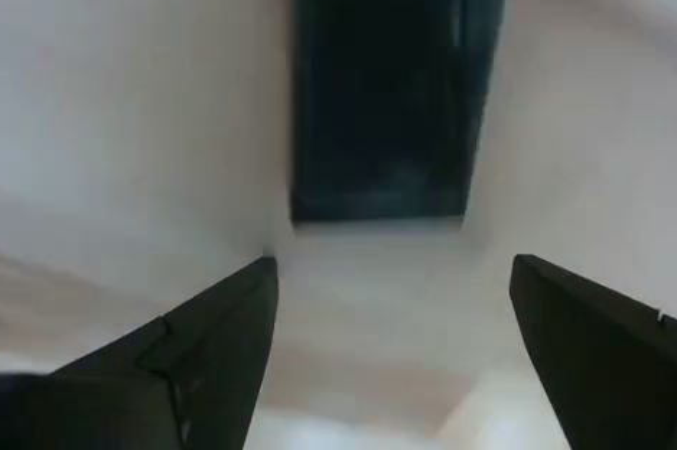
The off-center distance of the dark rectangle at pixel (390, 75) from the gripper centerline is 4 millimetres to the left.
In tool coordinates, the vertical delta from the gripper's pointing axis to the dark rectangle at pixel (390, 75) is 46 millimetres up.
